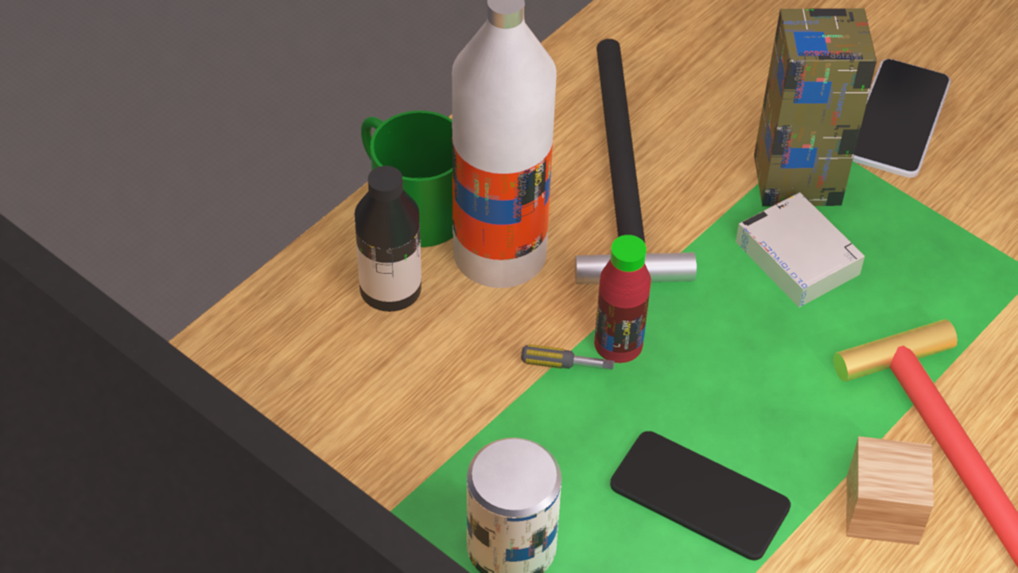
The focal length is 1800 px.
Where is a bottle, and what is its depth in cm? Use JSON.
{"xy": [502, 150], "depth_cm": 152.4}
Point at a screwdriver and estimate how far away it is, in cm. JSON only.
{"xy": [560, 358], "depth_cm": 159.6}
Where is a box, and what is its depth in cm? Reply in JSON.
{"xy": [799, 249], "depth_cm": 166.6}
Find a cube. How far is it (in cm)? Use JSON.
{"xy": [889, 490], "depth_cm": 146.2}
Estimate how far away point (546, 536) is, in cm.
142.9
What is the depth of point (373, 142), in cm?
165.4
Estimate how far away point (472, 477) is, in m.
1.402
